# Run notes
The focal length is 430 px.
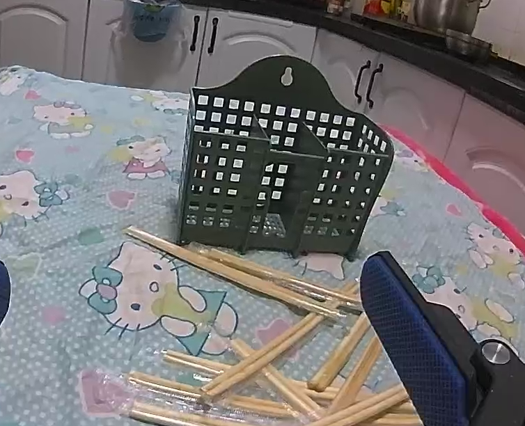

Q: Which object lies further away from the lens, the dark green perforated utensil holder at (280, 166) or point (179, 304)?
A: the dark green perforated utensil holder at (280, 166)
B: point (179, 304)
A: A
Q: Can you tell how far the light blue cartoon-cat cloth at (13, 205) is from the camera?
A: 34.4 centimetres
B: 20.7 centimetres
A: A
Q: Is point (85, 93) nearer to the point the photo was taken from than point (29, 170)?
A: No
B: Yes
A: A
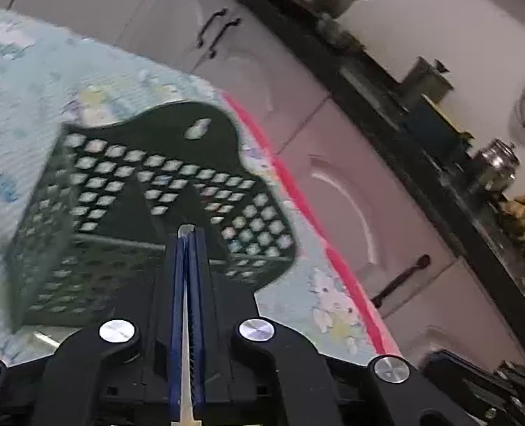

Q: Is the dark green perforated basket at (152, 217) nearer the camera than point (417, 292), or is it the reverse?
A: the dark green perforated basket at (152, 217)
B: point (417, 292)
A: A
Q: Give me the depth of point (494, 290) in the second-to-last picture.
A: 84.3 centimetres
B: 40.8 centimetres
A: B
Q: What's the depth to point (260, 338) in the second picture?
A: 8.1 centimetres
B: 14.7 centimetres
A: A
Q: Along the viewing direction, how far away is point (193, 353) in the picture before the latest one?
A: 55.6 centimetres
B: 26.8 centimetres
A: B
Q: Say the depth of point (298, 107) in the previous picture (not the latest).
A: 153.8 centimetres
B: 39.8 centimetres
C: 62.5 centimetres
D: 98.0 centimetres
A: B
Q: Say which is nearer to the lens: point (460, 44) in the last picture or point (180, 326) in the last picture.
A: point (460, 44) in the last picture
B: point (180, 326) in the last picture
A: B
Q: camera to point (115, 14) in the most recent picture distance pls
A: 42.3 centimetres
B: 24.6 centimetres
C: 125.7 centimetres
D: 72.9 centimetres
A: C
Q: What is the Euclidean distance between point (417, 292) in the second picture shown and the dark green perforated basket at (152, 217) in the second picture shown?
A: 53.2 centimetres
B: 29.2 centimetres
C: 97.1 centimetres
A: A
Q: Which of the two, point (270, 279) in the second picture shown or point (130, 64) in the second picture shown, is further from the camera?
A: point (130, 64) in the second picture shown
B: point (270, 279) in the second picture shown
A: A
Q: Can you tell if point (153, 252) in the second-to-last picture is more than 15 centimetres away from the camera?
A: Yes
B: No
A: A
